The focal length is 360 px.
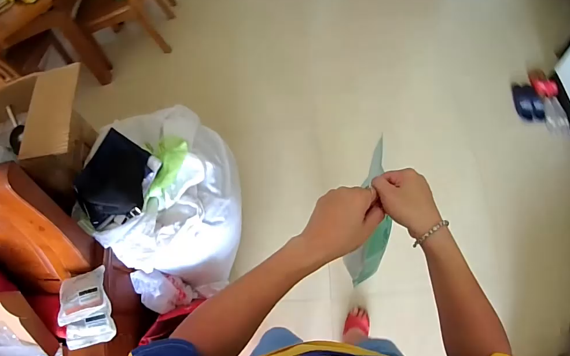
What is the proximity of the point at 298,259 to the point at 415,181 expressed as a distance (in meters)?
0.178

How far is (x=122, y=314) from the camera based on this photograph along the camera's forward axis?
1.000 meters

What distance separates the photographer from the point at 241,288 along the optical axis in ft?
1.301

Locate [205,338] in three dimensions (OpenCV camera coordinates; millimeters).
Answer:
(-91, 185, 373)

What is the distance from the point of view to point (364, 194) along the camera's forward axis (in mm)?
435

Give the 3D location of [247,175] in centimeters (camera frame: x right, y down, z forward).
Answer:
(-20.4, -1.4, 192.3)

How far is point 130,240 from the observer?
0.907m

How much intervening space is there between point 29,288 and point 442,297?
1185mm

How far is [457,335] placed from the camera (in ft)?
1.216

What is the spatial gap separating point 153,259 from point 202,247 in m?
0.162

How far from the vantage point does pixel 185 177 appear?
101.2 centimetres

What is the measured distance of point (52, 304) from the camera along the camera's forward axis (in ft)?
3.071

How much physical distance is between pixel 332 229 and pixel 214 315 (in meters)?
0.170

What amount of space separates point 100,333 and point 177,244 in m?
0.335

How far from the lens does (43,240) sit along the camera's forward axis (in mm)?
748

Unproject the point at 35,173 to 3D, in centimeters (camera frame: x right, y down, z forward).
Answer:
(-63.4, -2.4, 74.1)

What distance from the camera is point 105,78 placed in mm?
1886
